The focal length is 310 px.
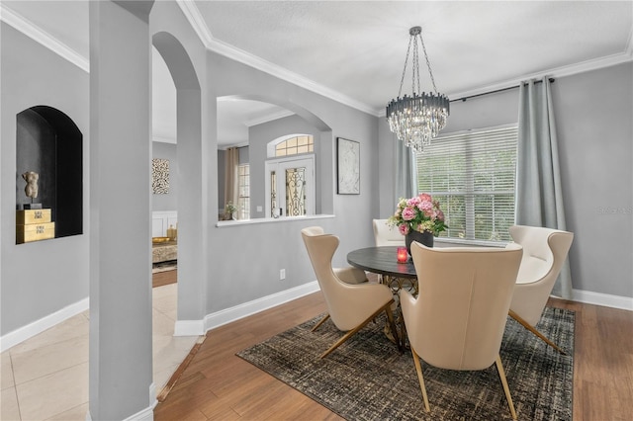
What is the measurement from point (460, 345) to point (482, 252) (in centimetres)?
55

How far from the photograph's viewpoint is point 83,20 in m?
2.57

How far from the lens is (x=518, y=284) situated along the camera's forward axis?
2.20m

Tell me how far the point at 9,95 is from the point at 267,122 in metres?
3.63

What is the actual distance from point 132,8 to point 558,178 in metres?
4.22

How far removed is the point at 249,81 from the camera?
10.7 ft

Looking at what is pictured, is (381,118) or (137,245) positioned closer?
(137,245)

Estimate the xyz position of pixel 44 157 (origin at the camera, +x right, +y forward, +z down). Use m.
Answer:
(-2.80, 3.15, -0.54)

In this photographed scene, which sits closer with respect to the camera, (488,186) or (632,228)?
(632,228)

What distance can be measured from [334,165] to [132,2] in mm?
3151

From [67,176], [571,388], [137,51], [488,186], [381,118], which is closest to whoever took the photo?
[137,51]

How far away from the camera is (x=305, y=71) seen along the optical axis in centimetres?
361

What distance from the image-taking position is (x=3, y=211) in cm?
251

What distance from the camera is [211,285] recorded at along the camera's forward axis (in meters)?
2.90

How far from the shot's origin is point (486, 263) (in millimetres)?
1495

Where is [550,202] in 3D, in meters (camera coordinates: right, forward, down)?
(2.70, 3.54, -0.10)

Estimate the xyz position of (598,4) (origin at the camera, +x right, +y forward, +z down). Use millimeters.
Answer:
(2208, 2396, -1613)

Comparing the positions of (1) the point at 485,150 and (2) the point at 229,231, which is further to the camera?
(1) the point at 485,150

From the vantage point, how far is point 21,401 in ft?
6.07

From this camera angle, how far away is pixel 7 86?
2.51 metres

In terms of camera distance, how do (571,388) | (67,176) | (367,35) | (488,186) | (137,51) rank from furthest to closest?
(488,186) > (67,176) > (367,35) > (571,388) > (137,51)

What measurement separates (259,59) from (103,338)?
2875mm

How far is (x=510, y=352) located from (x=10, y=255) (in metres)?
4.13
